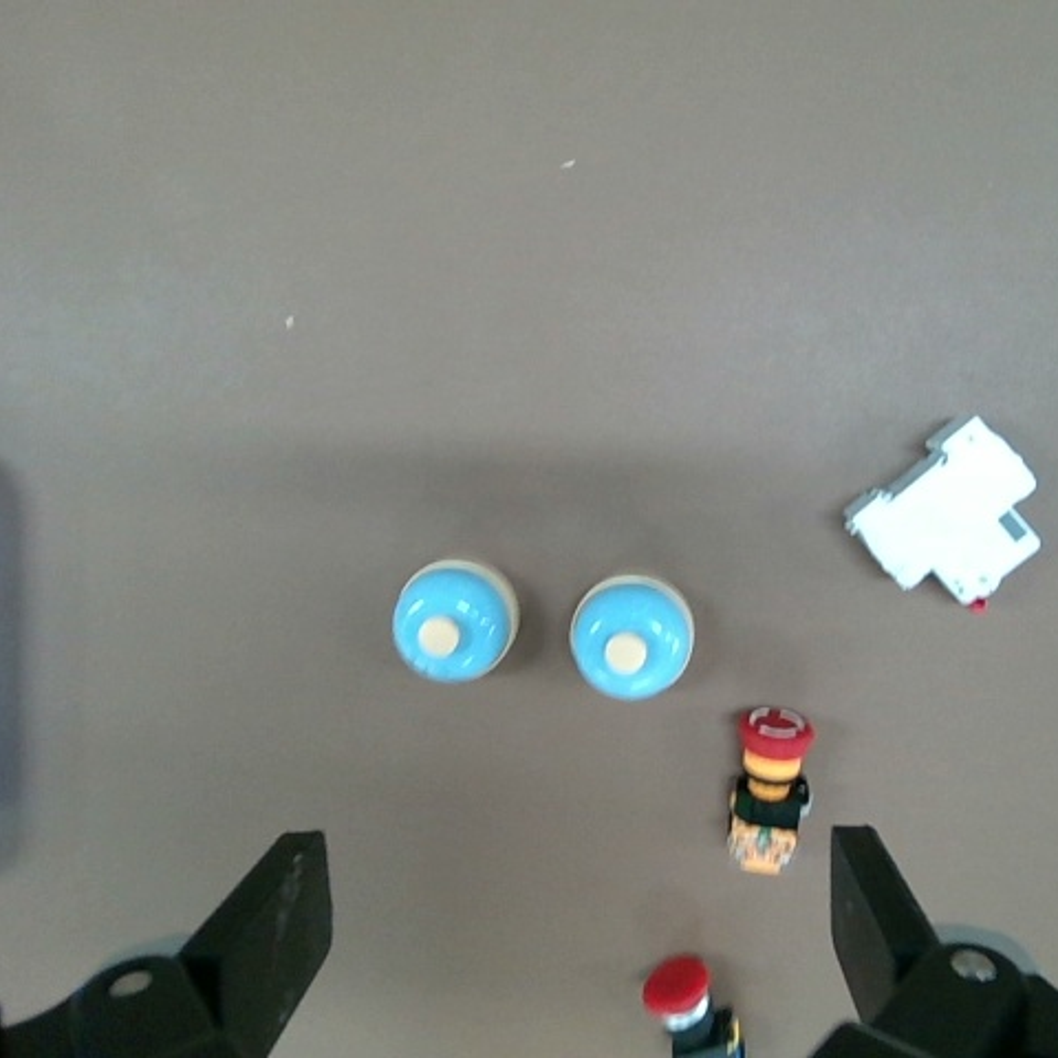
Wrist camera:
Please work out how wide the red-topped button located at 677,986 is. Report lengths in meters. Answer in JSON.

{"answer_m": 0.036}

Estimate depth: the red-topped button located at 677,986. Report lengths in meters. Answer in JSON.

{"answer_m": 0.454}

